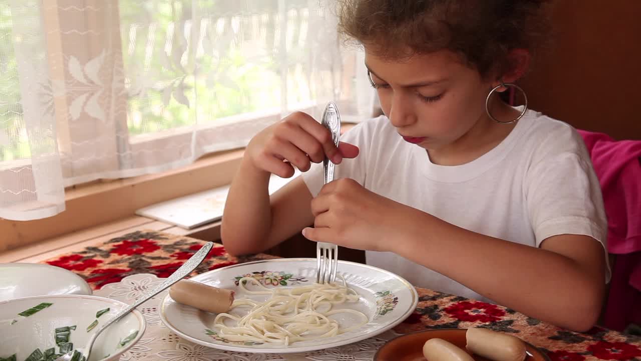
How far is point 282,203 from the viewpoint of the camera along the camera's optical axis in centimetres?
130

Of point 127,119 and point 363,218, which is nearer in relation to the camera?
point 363,218

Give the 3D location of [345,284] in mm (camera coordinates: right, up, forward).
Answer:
(37, -153, 998)

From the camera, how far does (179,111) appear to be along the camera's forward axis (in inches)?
64.4

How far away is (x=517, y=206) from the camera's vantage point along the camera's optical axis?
1.20m

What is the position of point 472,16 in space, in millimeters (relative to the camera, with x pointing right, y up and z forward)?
(231, 249, 1027)

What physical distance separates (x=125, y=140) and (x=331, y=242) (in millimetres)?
763

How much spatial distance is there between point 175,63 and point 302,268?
0.73 meters

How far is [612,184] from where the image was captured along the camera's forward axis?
158cm

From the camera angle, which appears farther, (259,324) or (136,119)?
(136,119)

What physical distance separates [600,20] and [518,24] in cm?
203

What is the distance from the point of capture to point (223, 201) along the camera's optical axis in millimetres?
1710

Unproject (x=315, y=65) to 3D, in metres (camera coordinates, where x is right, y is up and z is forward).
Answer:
(-0.01, 0.33, 1.96)

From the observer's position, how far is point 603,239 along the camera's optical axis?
98cm

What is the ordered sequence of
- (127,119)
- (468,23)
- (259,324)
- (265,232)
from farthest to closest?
(127,119)
(265,232)
(468,23)
(259,324)

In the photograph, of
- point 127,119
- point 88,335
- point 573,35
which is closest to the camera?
point 88,335

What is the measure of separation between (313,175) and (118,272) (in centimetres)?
40

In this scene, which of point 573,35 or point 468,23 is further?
point 573,35

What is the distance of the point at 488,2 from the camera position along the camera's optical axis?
41.0 inches

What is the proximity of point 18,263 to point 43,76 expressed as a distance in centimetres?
48

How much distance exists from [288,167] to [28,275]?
1.39 ft

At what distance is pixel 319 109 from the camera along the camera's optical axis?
78.7 inches

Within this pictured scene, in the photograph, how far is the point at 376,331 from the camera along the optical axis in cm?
79
